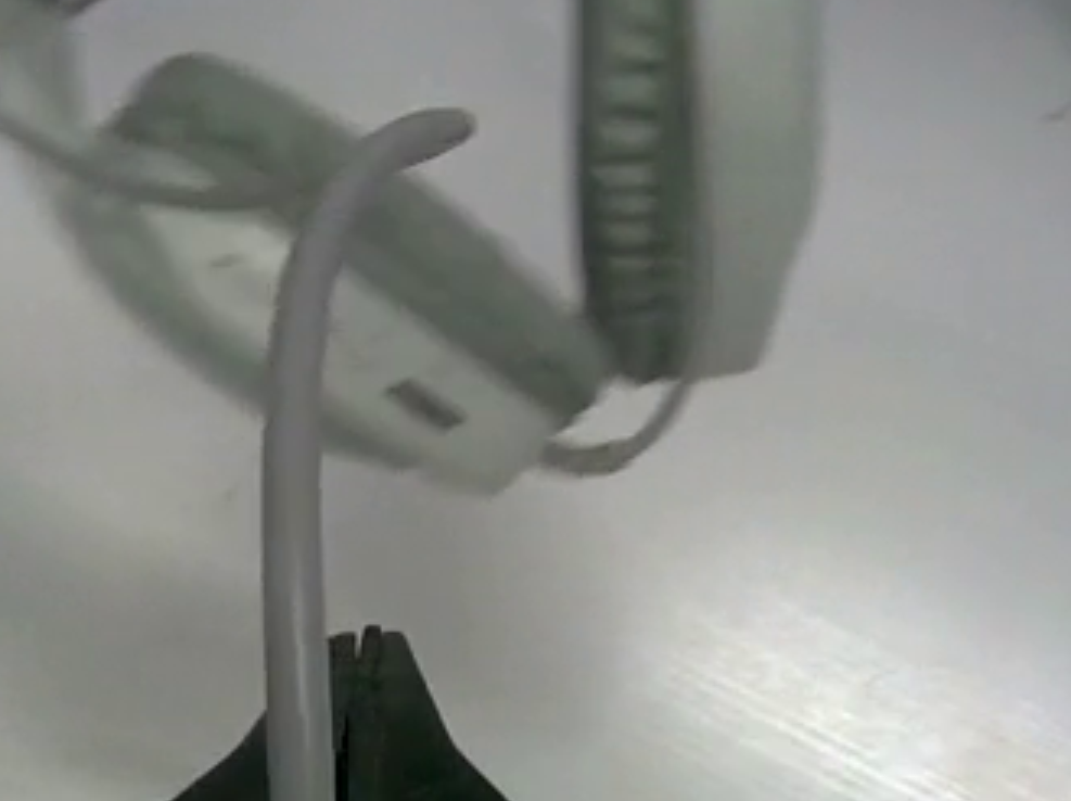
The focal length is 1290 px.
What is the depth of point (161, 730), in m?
0.474
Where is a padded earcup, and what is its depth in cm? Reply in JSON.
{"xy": [636, 187], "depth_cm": 28.1}
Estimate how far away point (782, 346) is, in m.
0.511
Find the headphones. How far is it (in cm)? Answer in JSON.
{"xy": [460, 372], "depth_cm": 27.7}
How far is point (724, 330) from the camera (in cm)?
28.2
